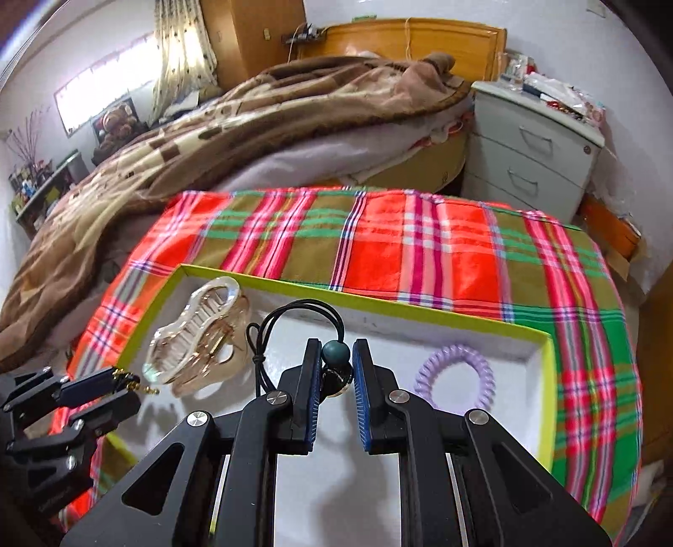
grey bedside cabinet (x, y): (534, 151)
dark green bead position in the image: (335, 353)
